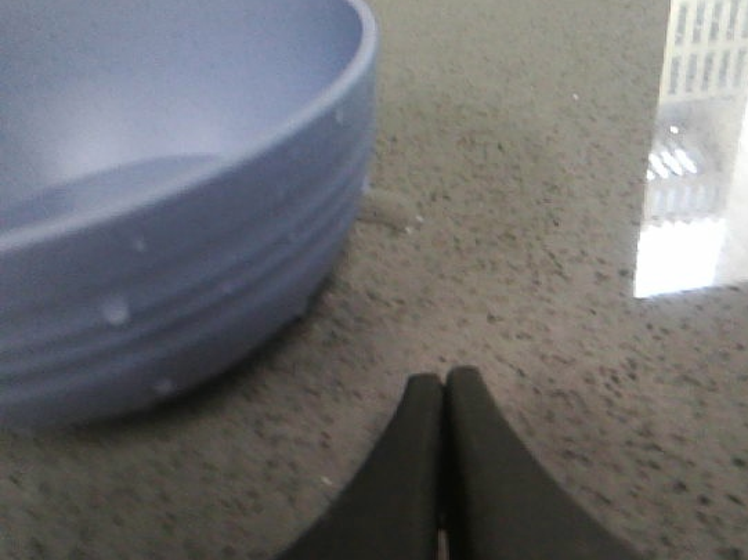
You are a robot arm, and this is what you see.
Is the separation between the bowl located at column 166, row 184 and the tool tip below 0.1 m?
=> Yes
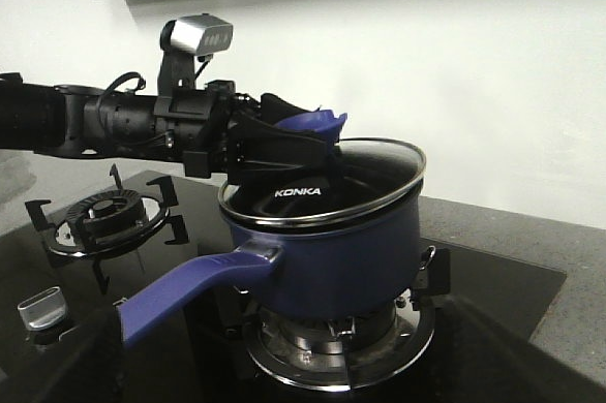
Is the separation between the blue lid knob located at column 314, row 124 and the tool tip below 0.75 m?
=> Yes
